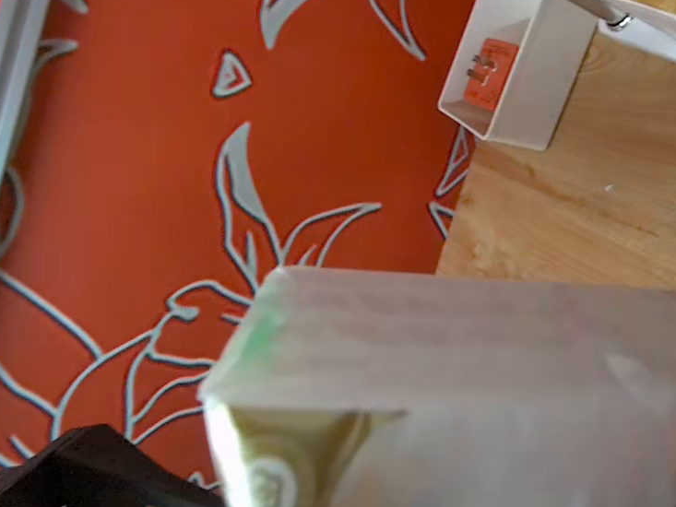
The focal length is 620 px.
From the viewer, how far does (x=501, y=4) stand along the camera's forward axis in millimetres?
545

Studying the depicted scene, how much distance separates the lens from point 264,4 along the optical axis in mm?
604

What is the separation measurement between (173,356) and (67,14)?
31.5cm

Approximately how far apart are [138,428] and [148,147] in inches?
10.55

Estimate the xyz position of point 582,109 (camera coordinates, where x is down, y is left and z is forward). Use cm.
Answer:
(-12.0, -21.9, 51.2)

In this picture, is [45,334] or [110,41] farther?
[45,334]

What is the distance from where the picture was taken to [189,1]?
58.8 centimetres

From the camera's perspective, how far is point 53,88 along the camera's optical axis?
587 mm

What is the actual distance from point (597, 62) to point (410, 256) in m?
0.316

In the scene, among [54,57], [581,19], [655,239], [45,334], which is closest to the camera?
[655,239]

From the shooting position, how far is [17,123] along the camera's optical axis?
0.581m

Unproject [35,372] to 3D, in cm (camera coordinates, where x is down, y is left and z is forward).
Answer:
(9.5, 26.1, 66.4)

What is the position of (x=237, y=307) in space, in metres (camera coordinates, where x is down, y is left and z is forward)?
(0.047, 0.094, 0.698)

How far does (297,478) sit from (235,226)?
601 mm

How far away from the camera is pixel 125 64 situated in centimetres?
59.4

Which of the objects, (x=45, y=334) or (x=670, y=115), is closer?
(x=670, y=115)

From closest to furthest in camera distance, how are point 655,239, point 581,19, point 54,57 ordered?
point 655,239, point 581,19, point 54,57

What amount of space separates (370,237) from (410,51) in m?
0.199

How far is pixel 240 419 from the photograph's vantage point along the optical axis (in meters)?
0.076

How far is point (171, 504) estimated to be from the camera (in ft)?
0.872

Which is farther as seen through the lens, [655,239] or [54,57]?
[54,57]

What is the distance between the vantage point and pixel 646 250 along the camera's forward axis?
0.420 m

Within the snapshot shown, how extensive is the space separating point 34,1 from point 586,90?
45.7 centimetres
